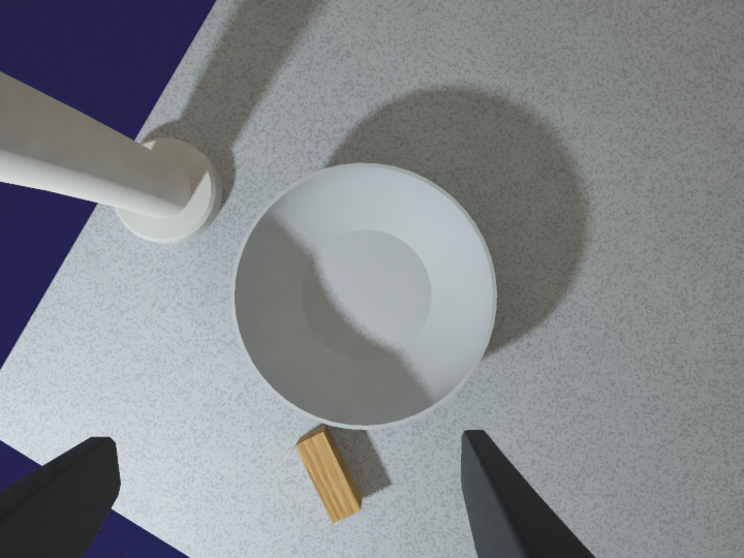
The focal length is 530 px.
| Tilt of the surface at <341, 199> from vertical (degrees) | 45 |
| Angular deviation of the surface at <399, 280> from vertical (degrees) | 90 |
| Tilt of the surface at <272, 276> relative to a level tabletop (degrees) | 43 |
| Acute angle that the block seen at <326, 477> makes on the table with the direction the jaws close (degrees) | 65 |
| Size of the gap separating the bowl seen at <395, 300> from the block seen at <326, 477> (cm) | 2.6 |
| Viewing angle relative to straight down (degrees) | 2 |
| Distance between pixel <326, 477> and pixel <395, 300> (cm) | 15.7 |
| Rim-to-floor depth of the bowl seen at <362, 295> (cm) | 5.7 |
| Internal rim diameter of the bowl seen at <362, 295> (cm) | 19.5 |
